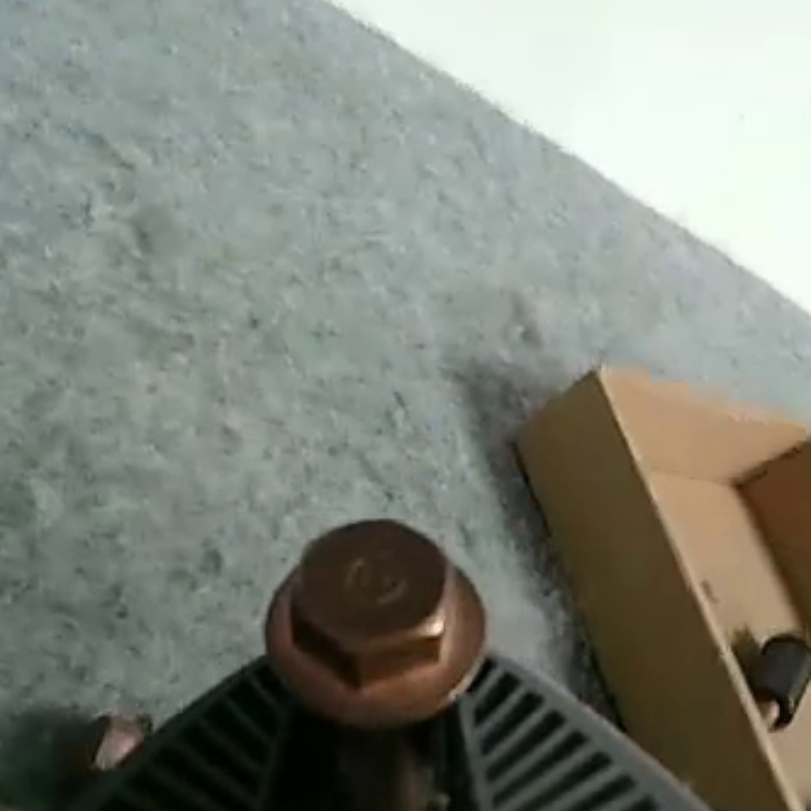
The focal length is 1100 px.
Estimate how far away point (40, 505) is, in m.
0.23
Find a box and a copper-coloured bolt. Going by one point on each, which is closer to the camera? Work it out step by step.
Box: at (705, 522), depth ≈ 41.6 cm
Copper-coloured bolt: at (376, 622), depth ≈ 10.7 cm
Depths: 10.7 < 41.6
Closer to the camera: copper-coloured bolt
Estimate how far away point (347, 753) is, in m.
0.12
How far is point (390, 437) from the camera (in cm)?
31.6
